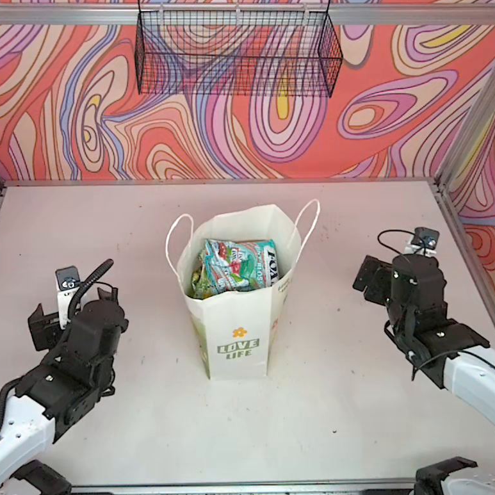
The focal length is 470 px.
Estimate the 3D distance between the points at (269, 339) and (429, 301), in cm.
27.1
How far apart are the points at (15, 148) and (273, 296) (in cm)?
80.4
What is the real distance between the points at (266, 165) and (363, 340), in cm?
52.3
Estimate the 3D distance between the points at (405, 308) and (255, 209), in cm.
29.6
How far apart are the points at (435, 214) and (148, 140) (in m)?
0.75
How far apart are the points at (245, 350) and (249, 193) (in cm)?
54.8
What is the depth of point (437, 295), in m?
0.64
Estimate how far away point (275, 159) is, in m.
1.24
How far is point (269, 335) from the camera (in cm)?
79.6
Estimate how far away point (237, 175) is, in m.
1.28
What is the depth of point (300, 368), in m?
0.91
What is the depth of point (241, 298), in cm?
74.1
